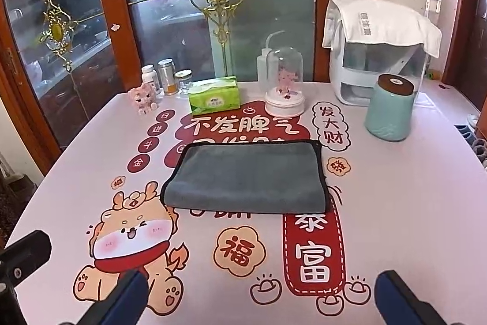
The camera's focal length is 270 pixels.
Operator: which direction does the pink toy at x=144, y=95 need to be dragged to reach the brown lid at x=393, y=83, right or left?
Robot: Right.
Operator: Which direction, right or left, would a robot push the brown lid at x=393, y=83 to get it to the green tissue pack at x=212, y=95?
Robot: Left.
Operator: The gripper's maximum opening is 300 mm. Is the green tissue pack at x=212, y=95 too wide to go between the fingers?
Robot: Nope.
